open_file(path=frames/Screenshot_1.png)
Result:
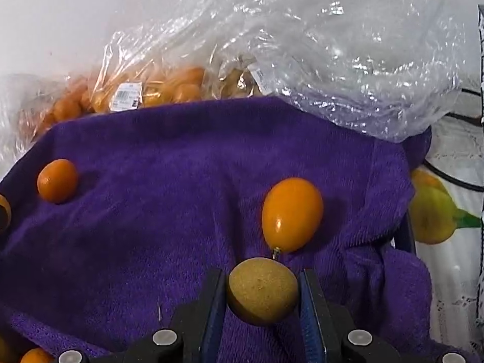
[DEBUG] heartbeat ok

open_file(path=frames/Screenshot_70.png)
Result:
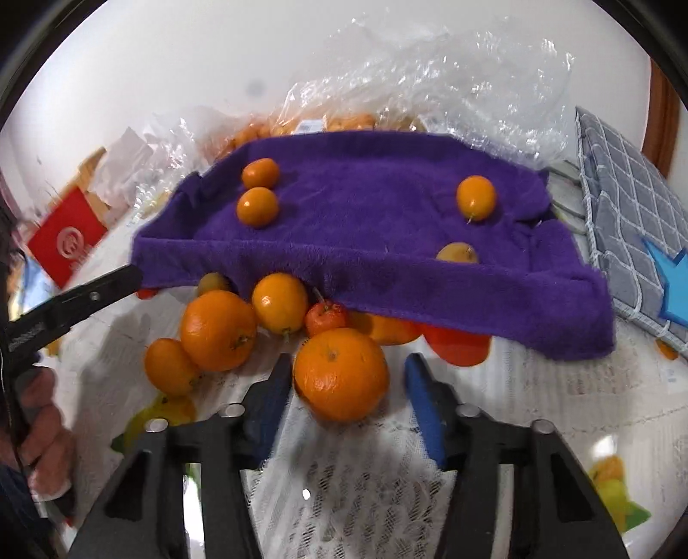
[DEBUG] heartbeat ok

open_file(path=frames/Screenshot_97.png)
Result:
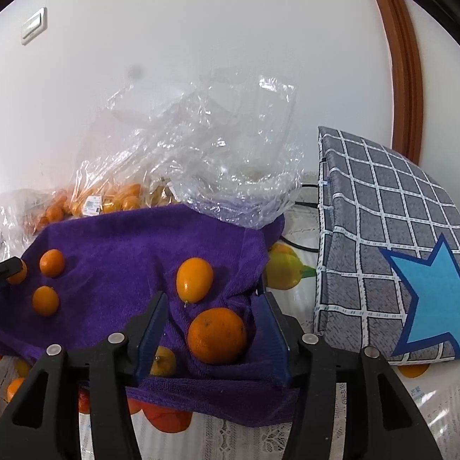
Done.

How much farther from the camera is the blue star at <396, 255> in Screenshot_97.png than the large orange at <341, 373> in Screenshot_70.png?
6.4 centimetres

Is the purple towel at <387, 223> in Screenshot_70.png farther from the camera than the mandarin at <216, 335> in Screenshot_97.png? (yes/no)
yes

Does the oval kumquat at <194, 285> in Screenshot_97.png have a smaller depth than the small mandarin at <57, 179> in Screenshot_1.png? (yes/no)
yes

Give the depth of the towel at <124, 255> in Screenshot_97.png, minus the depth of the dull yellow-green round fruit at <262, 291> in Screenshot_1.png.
14.8 centimetres

